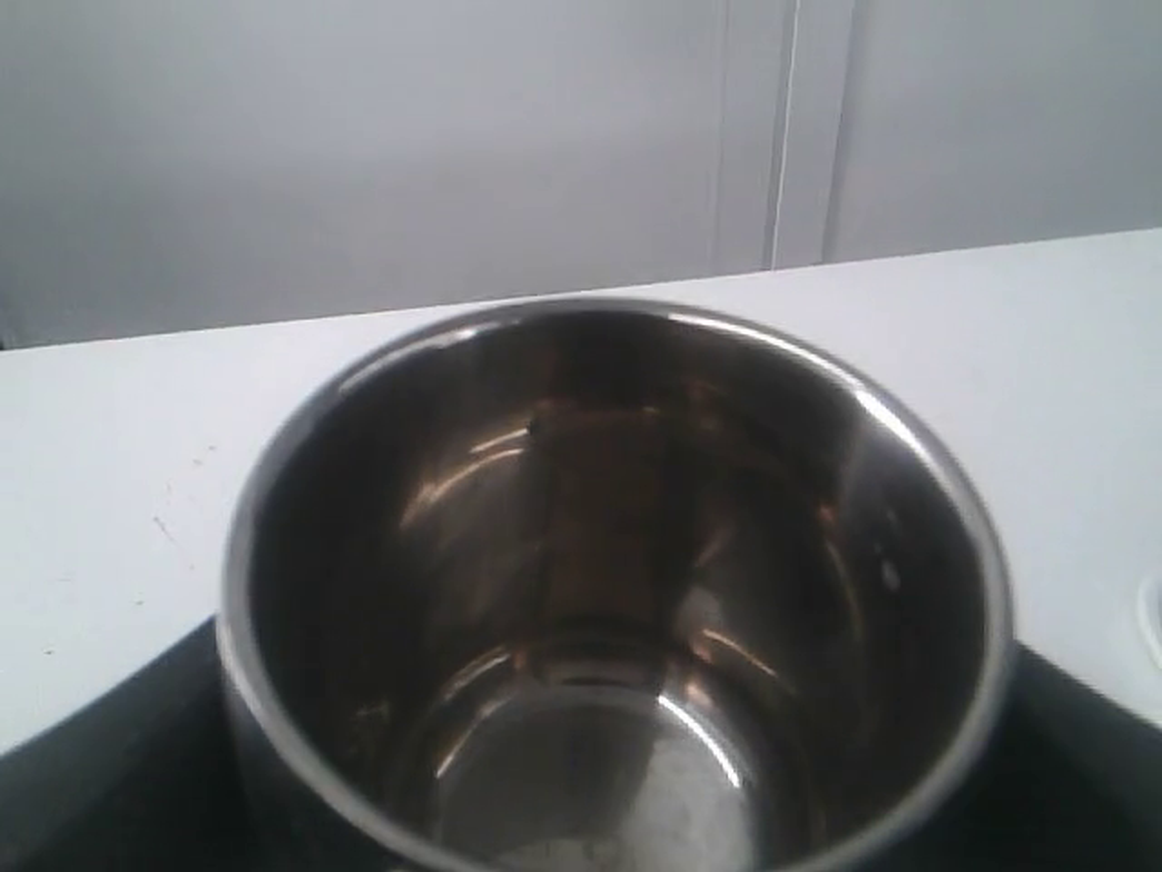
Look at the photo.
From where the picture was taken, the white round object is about 30.1 centimeters away.
